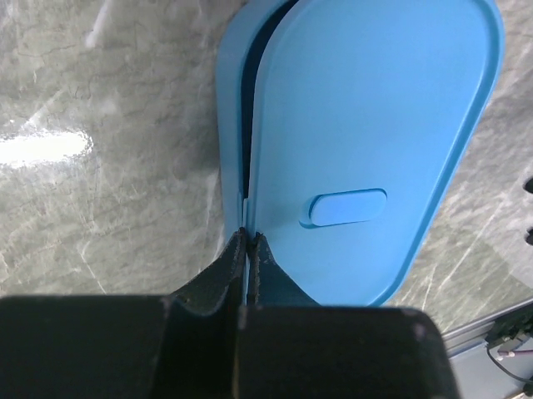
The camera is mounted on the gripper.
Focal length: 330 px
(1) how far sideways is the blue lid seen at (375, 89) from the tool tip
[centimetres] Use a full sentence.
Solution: The sideways correction needed to align the end effector with the blue lid seen at (375, 89) is 4.8 cm to the right.
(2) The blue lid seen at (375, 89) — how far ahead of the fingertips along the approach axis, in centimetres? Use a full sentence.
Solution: The forward offset of the blue lid seen at (375, 89) from the gripper's fingertips along the gripper's axis is 3.2 cm.
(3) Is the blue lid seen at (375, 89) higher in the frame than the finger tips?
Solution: Yes.
